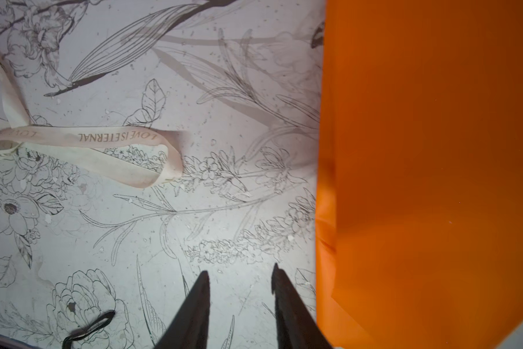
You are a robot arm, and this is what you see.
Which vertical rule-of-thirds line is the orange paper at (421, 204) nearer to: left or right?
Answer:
right
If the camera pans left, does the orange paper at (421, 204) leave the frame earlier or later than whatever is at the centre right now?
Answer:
earlier
